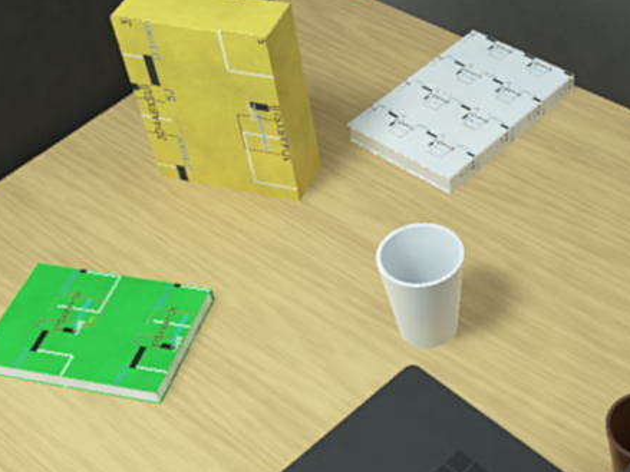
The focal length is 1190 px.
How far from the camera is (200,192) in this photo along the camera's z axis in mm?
1277

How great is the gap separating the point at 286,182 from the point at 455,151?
17.9cm

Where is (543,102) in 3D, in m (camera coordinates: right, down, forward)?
(0.247, -0.145, 1.275)

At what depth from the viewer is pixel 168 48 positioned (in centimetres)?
115.9

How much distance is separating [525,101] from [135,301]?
46.6 cm

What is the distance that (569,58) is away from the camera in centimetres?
146.2

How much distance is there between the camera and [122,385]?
108.3 cm

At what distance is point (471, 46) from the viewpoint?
4.457 feet

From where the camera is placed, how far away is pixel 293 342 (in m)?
1.11

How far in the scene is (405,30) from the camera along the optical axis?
4.708ft

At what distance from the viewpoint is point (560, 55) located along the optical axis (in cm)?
147.0

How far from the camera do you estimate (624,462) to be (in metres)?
0.89

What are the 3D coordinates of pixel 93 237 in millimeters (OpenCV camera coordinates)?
(-225, 1, 1251)

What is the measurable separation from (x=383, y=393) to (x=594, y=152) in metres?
0.38

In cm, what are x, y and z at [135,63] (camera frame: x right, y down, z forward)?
(-17.6, -17.0, 119.3)
